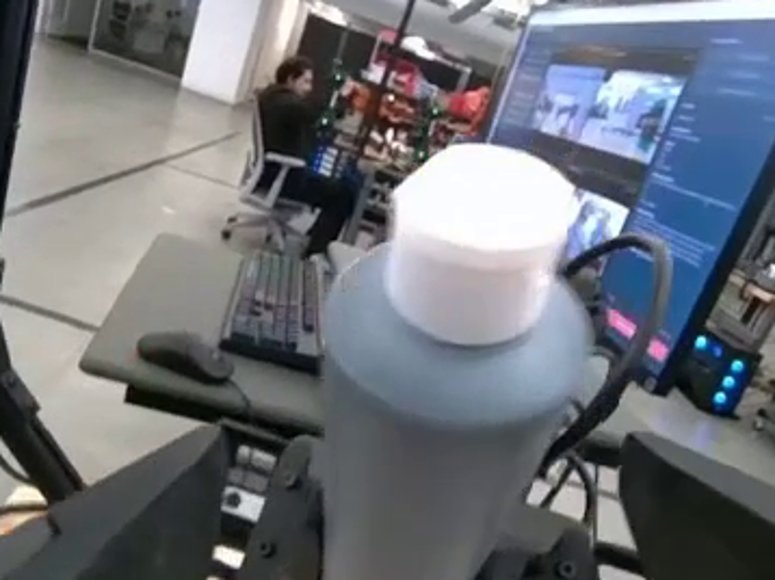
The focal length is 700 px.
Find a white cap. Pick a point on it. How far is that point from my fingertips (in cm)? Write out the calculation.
Where the fingertips would meet: at (426, 457), depth ≈ 10.9 cm
White cap: at (485, 202), depth ≈ 11.3 cm
Forward = object depth − fingertip depth = 11.3 − 10.9 = 0.4 cm
Right of the fingertips ≈ 1.0 cm
Down from the fingertips ≈ -4.0 cm
Distance = √(forward² + right² + down²) = √(0.4² + 1.0² + (-4.0)²) = 4.1 cm
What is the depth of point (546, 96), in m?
1.09
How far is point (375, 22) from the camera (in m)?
5.32
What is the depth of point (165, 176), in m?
5.16
